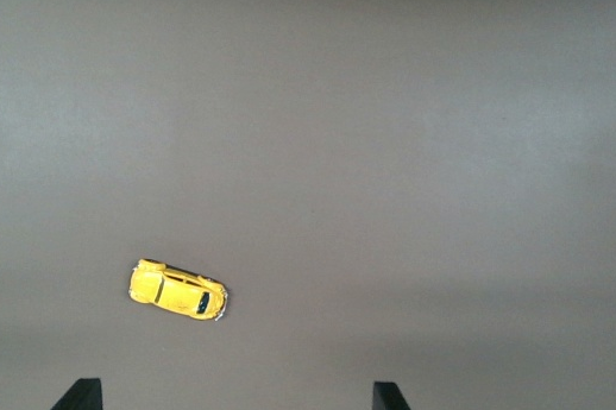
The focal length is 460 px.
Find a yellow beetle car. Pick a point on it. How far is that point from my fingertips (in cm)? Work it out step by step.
Where the fingertips would meet: at (241, 391), depth ~ 16.4 cm
Yellow beetle car: at (158, 284), depth ~ 49.8 cm
Forward = object depth - fingertip depth = 49.8 - 16.4 = 33.4 cm
Right of the fingertips ~ -11.1 cm
Down from the fingertips ~ 0.6 cm
Straight-line distance = sqrt(forward**2 + right**2 + down**2) = sqrt(33.4**2 + (-11.1)**2 + 0.6**2) = 35.2 cm
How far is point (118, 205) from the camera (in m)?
0.525
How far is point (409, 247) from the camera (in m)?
0.537
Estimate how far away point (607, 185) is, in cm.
53.3
